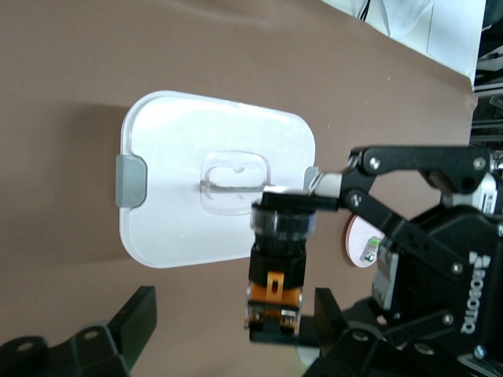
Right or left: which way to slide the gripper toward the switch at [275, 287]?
Right

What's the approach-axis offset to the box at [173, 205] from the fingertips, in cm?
~24.7 cm

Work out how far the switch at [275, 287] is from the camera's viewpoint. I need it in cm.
~15.0 cm

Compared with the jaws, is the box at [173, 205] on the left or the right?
Left

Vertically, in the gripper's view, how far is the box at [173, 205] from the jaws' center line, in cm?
Up: 2.3 cm

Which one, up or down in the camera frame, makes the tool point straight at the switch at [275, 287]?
Up

